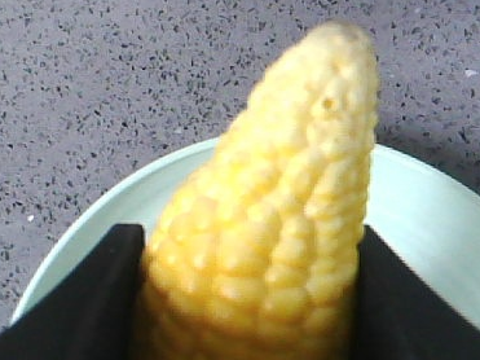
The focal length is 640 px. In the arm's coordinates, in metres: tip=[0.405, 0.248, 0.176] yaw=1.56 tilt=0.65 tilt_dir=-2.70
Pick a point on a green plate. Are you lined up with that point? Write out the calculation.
Green plate: at (456, 241)
Where the gripper would land, going straight down: (246, 269)
Error right in the image ≈ 0.040 m
Error up in the image ≈ 0.006 m
Image right, in the arm's axes = (cos(yaw), sin(yaw)) = (cos(1.56), sin(1.56)) = (0.011, 1.000)
Image up, in the arm's axes = (-sin(yaw), cos(yaw)) = (-1.000, 0.011)
Move = error right · image right + error up · image up = 0.040 · (0.011, 1.000) + 0.006 · (-1.000, 0.011) = (-0.006, 0.040) m
Target = tip + move = (0.405, 0.248) + (-0.006, 0.040) = (0.399, 0.288) m
Distance to move = √((-0.006)² + 0.040²) = 0.040 m
Lined up (within 0.02 m)? 0.040 ≥ 0.02, so no
